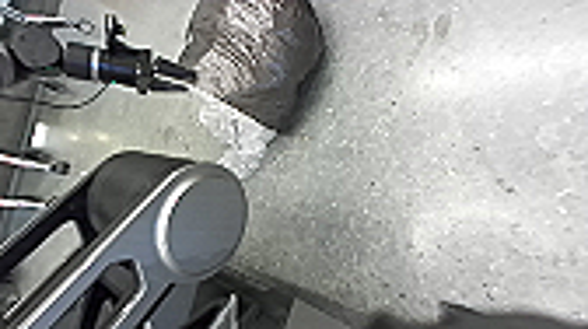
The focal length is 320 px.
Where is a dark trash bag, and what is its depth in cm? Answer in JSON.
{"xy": [253, 47], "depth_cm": 57.7}
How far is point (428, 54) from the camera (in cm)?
54.9
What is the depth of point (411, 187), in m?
0.52
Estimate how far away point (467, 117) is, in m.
0.49
